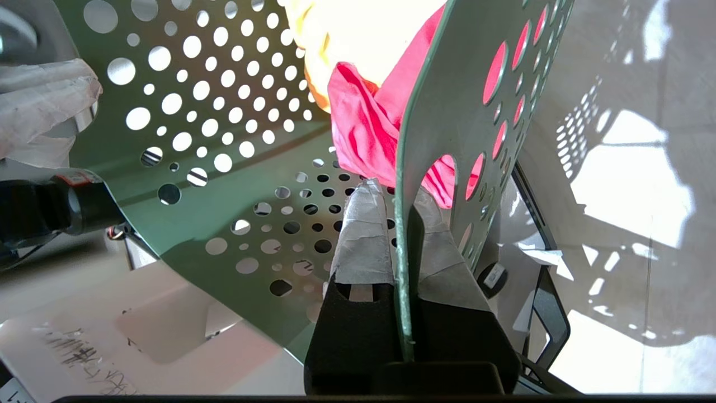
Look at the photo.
Distance from pixel <370, 221> to pixel <241, 52>? I need it in centimetres. Answer in a sentence. It comes to 21.3 cm.
Pixel <241, 52> — depth? I need it in centimetres. Tell me briefly. Approximately 26.5 cm.
Checking: how far is pixel <189, 179> from pixel <147, 92>? I need it in centimetres. Tell me briefly. roughly 7.2 cm
Report the depth value at pixel <161, 126>. I need it in centimetres. Answer in a sentence. I'd say 24.9 cm.
Need depth of pixel <439, 336> from the camera. I need it in centimetres. Answer in a sentence. I'd say 7.5 cm.
What depth does the camera see pixel <189, 179> at? I need it in centimetres. Tell me briefly. 28.0 cm.
